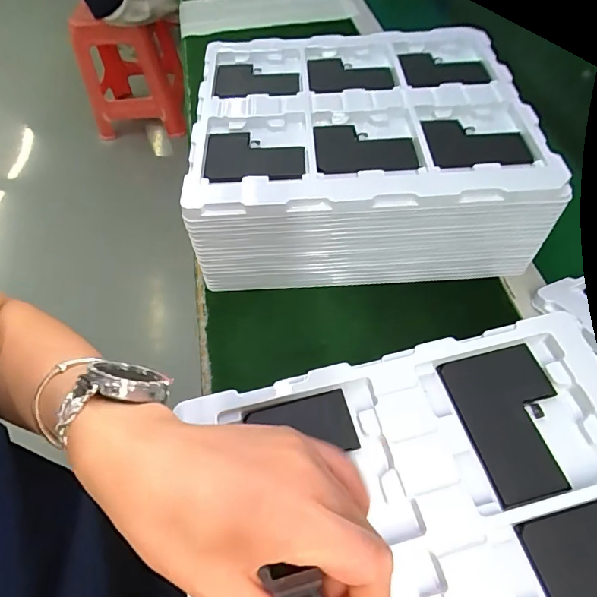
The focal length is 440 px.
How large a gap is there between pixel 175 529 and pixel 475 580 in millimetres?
151

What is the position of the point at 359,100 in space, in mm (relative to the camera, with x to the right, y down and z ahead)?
(61, -198, 437)

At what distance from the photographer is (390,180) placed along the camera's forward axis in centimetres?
37.0

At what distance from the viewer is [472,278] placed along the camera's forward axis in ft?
1.43

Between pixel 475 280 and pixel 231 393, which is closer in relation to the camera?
pixel 231 393

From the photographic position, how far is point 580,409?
276mm

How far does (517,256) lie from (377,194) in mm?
159

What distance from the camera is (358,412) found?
0.28 metres

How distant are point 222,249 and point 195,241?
24 millimetres

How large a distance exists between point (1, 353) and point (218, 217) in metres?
0.18

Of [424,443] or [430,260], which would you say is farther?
[430,260]

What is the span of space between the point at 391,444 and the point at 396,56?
0.43m

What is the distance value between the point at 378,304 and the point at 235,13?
68.0 centimetres

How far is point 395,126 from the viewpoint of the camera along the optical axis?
0.42m

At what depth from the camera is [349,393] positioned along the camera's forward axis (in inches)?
11.10

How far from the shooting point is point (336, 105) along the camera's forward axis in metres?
0.44

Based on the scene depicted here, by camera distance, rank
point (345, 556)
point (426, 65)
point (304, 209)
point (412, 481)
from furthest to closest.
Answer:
point (426, 65) > point (304, 209) > point (412, 481) > point (345, 556)

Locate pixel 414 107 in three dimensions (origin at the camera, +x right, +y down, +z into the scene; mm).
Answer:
(112, -185, 424)

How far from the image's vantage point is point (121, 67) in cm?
191.4

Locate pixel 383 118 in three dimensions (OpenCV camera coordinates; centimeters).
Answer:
(8.2, -17.4, 42.3)

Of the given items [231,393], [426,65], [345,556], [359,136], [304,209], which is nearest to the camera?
[345,556]

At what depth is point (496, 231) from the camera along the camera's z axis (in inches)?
15.15

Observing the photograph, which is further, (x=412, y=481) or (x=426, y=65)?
(x=426, y=65)
